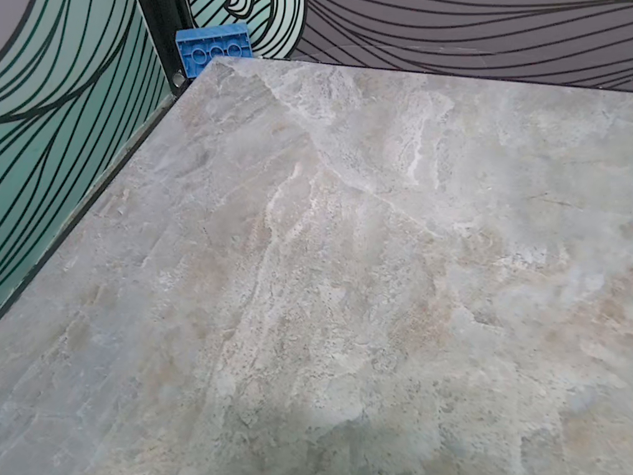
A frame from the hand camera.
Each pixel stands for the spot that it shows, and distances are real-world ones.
**Question:** how far the point at x=565, y=74 from the point at x=225, y=375
Round it. Spell it out.
**Answer:** Fifteen inches.

**Question:** Guess how far the point at x=565, y=74 is from the lens. Round it. Spell it out.
**Answer:** Fifteen inches.

**Question:** i need the depth for the point at x=108, y=393
Round it. Spell it out.
**Answer:** Eight inches.

**Question:** how far the point at x=4, y=473 from the point at x=108, y=393
Round it. Spell it out.
**Answer:** Two inches.

